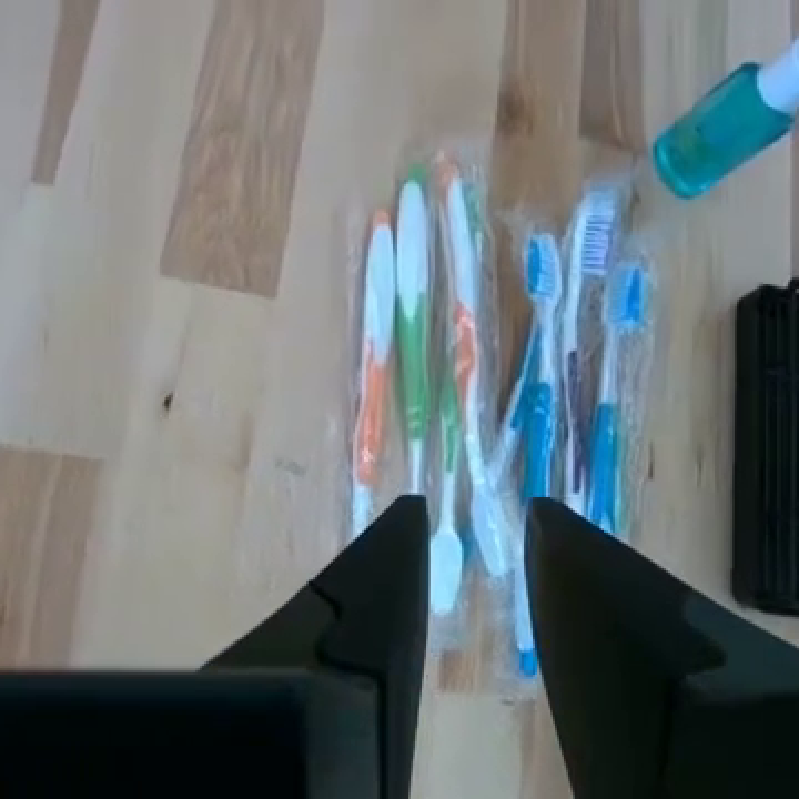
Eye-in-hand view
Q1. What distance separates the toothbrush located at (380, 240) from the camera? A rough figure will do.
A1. 0.31 m

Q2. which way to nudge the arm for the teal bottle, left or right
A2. right

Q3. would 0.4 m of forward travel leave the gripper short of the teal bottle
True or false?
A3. false

